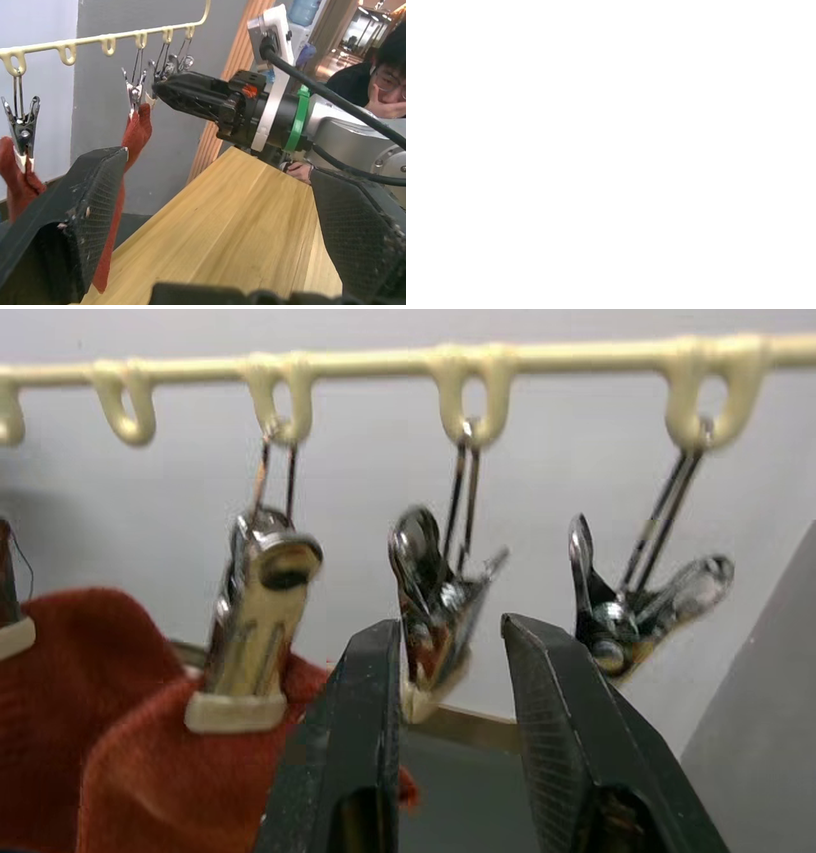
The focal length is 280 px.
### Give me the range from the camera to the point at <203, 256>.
40.1 centimeters.

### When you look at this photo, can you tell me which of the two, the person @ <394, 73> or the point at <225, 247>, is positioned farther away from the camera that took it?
The person @ <394, 73>.

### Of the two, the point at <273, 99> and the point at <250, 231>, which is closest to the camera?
The point at <273, 99>.

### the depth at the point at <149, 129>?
22.9 centimeters.

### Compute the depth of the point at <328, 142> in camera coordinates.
22.3 centimeters.

